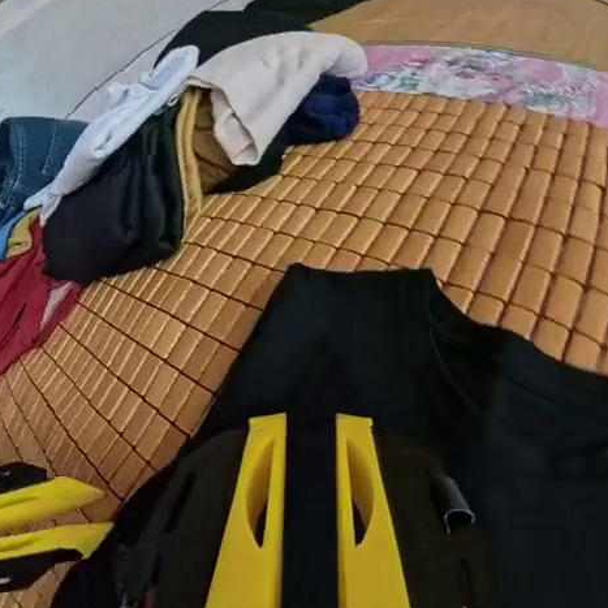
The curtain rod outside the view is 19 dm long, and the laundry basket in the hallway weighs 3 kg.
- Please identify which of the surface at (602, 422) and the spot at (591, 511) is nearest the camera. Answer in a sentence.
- Looking at the surface at (602, 422) and the spot at (591, 511), what sits nearer the lens is the spot at (591, 511).
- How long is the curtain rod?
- 19 dm
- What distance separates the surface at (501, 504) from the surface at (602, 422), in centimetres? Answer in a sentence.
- Going straight from the surface at (501, 504) to the surface at (602, 422) covers 8.2 cm.
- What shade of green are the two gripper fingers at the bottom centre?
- They're yellow, not green
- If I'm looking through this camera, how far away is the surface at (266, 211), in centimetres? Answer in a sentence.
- The surface at (266, 211) is at a depth of 38.1 cm.
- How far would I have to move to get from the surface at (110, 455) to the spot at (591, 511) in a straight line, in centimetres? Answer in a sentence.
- The Euclidean distance from the surface at (110, 455) to the spot at (591, 511) measures 36.6 cm.
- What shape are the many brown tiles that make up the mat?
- Rectangular
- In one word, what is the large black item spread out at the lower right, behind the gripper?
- Shirt
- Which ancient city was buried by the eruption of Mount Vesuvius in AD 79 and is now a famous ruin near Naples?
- The city was Pompeii.
